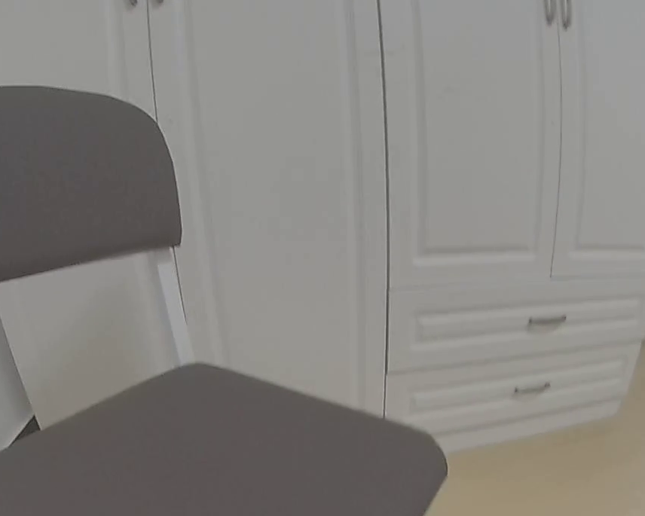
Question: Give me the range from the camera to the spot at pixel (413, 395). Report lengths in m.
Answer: 0.834 m, roughly.

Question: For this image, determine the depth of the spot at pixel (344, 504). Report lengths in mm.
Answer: Roughly 239 mm from the viewpoint.

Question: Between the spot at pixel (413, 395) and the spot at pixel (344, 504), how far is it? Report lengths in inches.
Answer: 25.1 in or so.

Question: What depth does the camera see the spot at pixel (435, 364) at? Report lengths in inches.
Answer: Approximately 32.3 in.

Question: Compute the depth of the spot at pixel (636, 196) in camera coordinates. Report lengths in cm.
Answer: About 83.8 cm.

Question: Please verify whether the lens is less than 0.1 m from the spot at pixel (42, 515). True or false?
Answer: False

